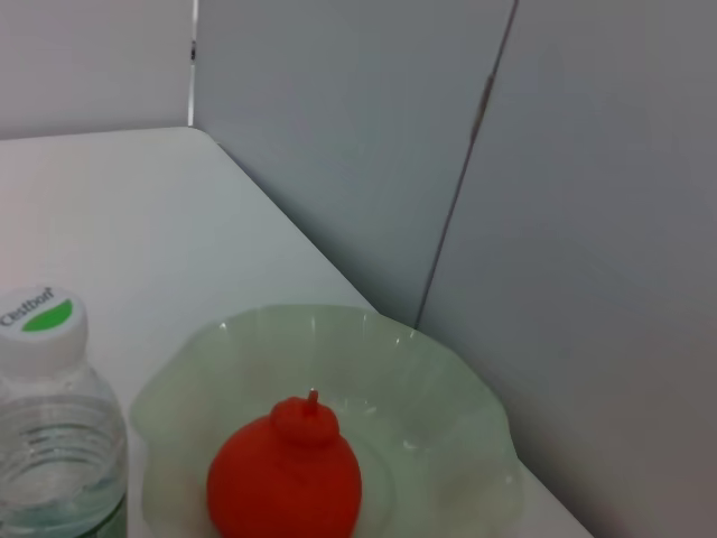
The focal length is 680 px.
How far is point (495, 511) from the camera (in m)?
0.41
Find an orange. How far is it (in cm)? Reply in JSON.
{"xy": [287, 476], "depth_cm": 34.7}
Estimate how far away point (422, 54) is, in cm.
49.7
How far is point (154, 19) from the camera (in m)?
0.71
